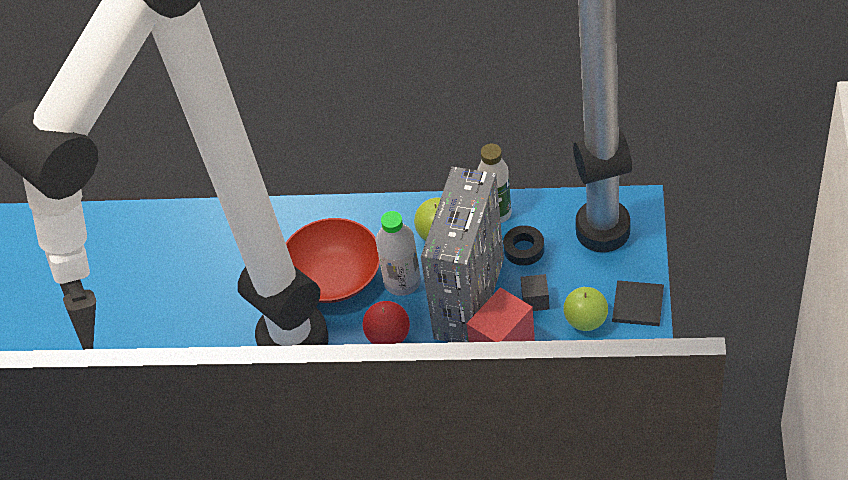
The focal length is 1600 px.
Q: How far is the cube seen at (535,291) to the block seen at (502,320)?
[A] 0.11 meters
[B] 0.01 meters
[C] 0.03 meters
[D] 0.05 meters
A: A
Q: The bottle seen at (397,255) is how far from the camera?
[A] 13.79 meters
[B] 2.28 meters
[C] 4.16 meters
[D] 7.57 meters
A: B
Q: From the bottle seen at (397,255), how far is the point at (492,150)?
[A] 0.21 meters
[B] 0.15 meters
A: A
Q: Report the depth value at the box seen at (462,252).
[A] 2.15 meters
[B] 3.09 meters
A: A
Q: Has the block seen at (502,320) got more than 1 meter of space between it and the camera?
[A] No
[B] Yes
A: B
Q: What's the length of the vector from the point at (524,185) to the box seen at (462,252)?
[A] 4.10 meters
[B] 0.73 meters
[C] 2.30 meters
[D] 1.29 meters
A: D
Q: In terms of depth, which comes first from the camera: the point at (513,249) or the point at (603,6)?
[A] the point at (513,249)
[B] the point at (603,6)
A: B
